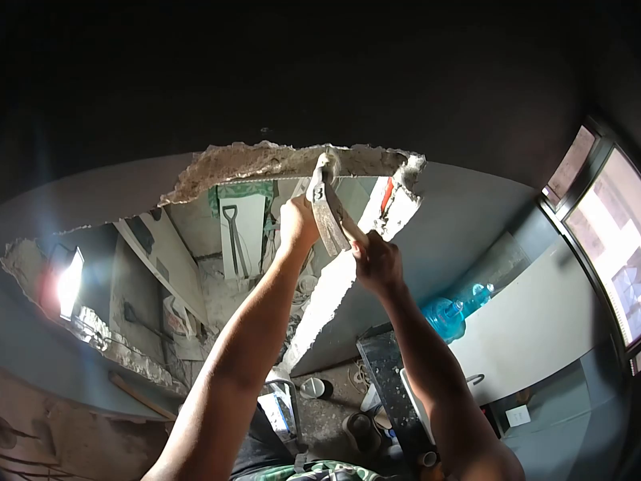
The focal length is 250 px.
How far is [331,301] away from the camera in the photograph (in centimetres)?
87.9

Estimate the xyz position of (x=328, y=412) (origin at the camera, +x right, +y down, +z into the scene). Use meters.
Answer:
(0.092, 1.660, 1.958)

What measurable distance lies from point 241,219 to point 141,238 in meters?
1.202

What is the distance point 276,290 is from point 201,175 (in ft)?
0.687

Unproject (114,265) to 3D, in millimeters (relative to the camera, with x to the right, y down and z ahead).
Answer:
(-1303, 139, 1147)

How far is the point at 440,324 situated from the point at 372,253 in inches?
43.73

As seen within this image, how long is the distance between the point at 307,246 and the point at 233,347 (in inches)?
8.15

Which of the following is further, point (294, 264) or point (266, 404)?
point (266, 404)

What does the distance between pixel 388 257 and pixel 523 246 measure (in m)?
1.363

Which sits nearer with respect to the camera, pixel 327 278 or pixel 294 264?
pixel 294 264

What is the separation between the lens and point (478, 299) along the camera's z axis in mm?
1380

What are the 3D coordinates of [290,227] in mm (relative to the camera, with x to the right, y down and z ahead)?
(-52, -22, 426)

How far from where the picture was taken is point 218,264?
298.3 cm

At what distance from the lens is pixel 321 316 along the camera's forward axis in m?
0.998

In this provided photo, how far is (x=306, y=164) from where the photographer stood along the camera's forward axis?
0.446 meters

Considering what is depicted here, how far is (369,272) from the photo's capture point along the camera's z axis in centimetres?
40.7

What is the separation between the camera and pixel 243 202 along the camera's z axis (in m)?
2.267

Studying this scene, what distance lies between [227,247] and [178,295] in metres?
0.782

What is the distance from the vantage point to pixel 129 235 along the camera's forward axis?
1064 millimetres

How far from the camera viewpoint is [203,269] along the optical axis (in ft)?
9.684
